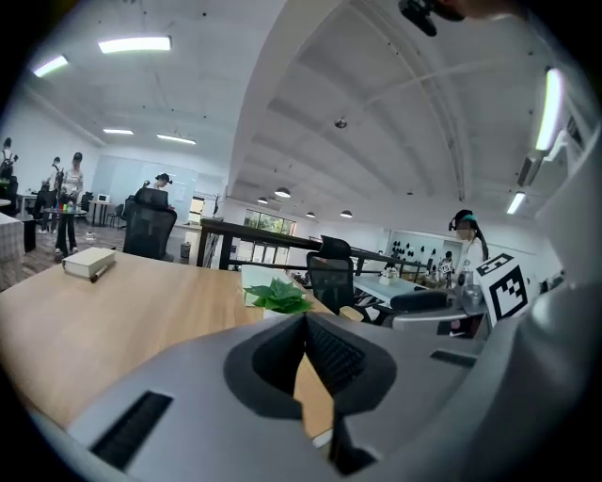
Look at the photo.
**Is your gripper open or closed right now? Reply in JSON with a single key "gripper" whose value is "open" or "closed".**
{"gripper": "open"}

**Which is further off, the point at 404,253 or the point at 329,307?**
the point at 404,253

**what is distance of the spot at 279,298 to the camera
Report lengths in m.**
0.33 meters

**What depth does the camera see the point at 337,128 at (m)?**
2.78 meters

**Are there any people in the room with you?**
Yes, there are several people in the room.

**What is the distance between the camera and the point at 309,158 (m)?**
4.30 meters

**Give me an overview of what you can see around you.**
I'm looking through a wide-angle view of a large indoor workspace with a white ceiling, bright strip lights and several people in the background. In front of me is a light wooden table with a thick, pale book-like block and some green leaves on it, and black mesh office chairs stand beyond it. To the right there is a white panel with a black-and-white square marker pattern.

